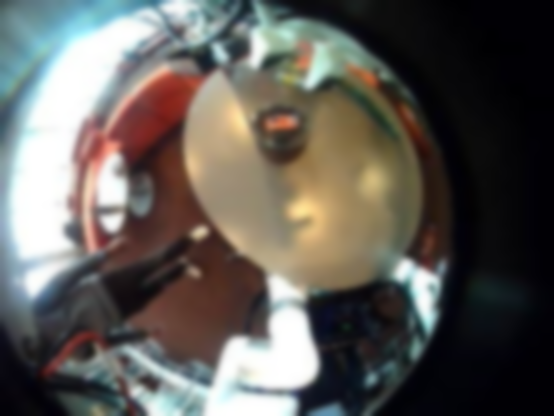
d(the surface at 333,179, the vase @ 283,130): 8 in
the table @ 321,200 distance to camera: 10 in
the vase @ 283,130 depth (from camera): 6 in
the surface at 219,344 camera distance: 58 in
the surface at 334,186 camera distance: 9 in
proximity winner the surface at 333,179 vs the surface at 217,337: the surface at 333,179
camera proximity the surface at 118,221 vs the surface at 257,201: the surface at 257,201
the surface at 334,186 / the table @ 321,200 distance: 2 in
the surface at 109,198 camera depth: 42 in
